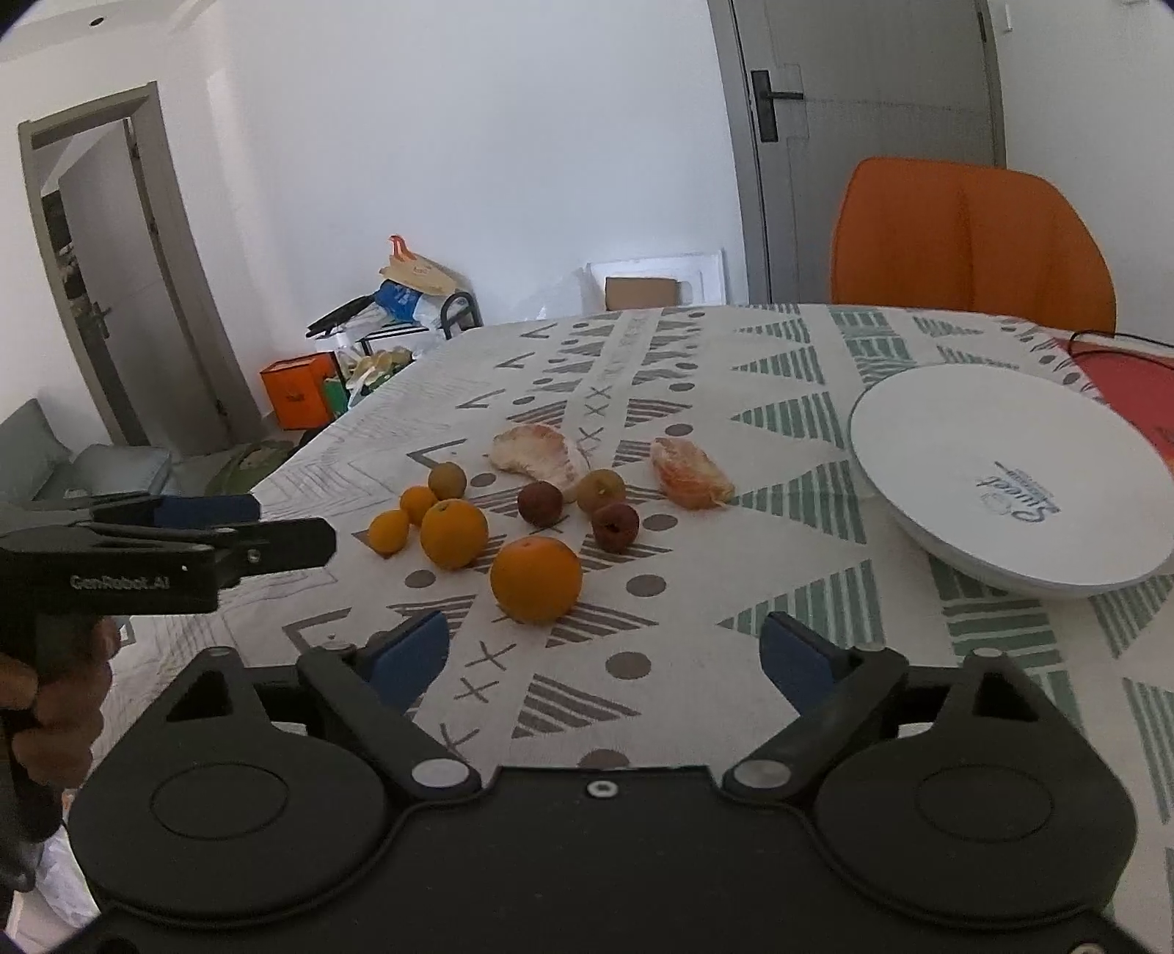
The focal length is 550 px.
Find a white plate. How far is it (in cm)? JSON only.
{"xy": [1017, 478], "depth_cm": 25.6}
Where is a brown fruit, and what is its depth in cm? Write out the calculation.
Pixel: (613, 525)
Edge pixels: (612, 504), (621, 551)
Size in pixels = sqrt((621 - 612)**2 + (551 - 504)**2) = 48 px
Physical size ~ 2.5 cm
Distance = focal length * physical size / size in pixels = 550 * 2.5 / 48 = 28.6 cm
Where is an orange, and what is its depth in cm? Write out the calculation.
Pixel: (536, 574)
Edge pixels: (489, 580), (582, 580)
Size in pixels = 582 - 489 = 93 px
Physical size ~ 4.3 cm
Distance = focal length * physical size / size in pixels = 550 * 4.3 / 93 = 25.4 cm
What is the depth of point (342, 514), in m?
0.36
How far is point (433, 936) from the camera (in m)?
0.03
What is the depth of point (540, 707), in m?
0.21
